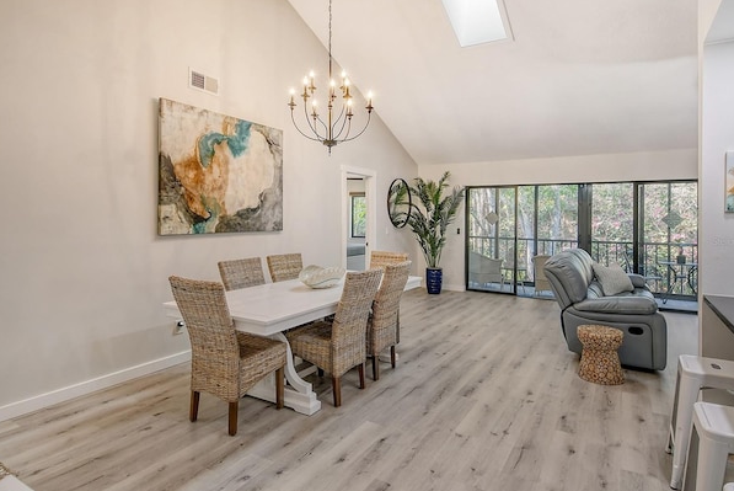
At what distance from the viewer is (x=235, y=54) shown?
4.15 meters

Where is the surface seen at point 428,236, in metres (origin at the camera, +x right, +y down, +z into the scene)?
(1.08, -0.15, 7.49)

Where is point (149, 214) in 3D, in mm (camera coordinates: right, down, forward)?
(-1787, -253, 3464)

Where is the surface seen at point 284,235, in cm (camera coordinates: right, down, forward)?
(-95, -11, 488)

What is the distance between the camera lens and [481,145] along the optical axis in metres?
6.86

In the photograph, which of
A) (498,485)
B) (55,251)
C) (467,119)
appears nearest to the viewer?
(498,485)

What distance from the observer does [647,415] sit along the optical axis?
111 inches

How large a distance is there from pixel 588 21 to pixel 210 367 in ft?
15.2

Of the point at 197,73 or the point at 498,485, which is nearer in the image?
the point at 498,485

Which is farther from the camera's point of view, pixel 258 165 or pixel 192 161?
pixel 258 165

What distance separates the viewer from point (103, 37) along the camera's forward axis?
3107 millimetres

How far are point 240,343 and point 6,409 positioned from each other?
1484 millimetres

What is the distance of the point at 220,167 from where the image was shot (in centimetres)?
396

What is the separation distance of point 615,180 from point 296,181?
15.5 ft

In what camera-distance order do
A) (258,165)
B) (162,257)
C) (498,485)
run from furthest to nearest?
(258,165), (162,257), (498,485)

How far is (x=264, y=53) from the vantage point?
14.7ft

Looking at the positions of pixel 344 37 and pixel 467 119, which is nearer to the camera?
pixel 344 37

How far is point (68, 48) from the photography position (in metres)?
2.91

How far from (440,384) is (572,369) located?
123cm

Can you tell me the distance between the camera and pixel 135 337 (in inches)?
135

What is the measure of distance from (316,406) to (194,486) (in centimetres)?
94

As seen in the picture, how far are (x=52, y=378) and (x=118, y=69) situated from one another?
229 centimetres

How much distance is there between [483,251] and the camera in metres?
7.50
